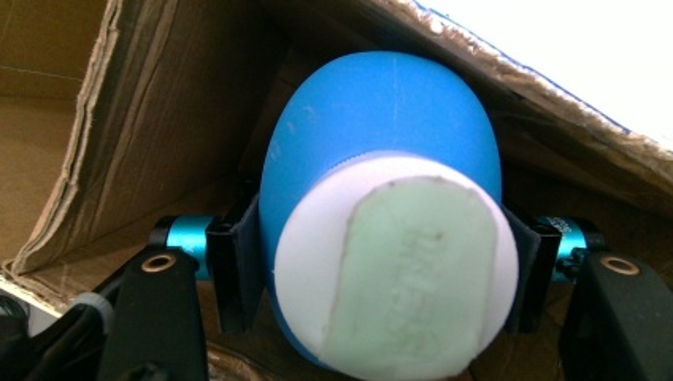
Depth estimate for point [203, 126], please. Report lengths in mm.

144 mm.

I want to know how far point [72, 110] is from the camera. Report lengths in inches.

7.3 in.

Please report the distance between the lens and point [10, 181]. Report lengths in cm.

11.1 cm.

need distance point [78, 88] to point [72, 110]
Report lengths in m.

0.021 m.

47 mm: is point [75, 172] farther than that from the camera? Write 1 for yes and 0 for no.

1

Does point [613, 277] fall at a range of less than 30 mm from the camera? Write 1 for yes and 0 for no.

0

